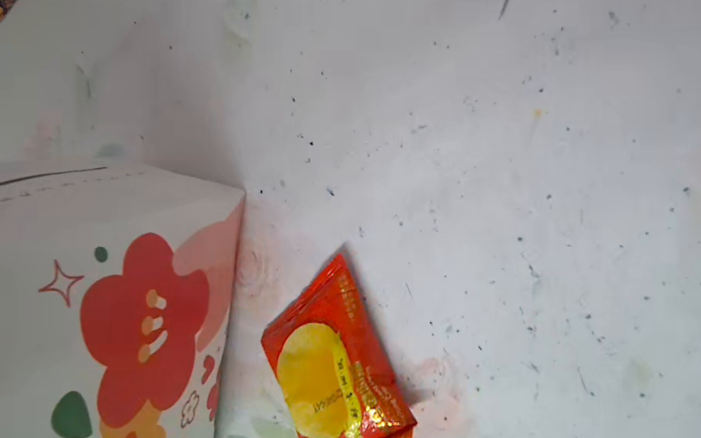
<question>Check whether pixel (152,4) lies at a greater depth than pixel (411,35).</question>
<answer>Yes</answer>
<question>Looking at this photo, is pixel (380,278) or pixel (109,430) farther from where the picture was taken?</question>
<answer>pixel (380,278)</answer>
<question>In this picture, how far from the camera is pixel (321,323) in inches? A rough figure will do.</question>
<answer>12</answer>
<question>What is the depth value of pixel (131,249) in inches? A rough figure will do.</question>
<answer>10</answer>
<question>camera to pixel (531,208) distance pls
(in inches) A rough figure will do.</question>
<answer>9</answer>
